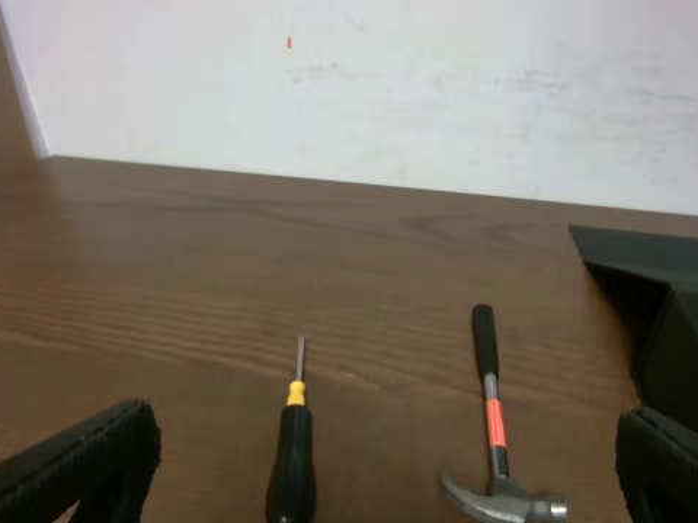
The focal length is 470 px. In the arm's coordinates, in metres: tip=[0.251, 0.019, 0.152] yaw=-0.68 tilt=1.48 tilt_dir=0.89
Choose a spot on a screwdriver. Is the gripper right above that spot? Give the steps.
Screwdriver: pixel (291, 487)
Where the gripper would land: below the image
Gap right in the image ≈ -0.043 m
Gap up in the image ≈ 0.081 m
Image right, in the arm's axes = (cos(yaw), sin(yaw)) = (cos(-0.68), sin(-0.68)) = (0.778, -0.629)
Image up, in the arm's axes = (-sin(yaw), cos(yaw)) = (0.629, 0.778)
Move = gap right × image right + gap up × image up = -0.043 × (0.778, -0.629) + 0.081 × (0.629, 0.778) = (0.017, 0.090) m
New position = tip + move = (0.251, 0.019) + (0.017, 0.090) = (0.268, 0.109) m
Distance to move = √(0.017² + 0.090²) = 0.092 m
Lined up (within 0.02 m)? 0.092 ≥ 0.02, so no
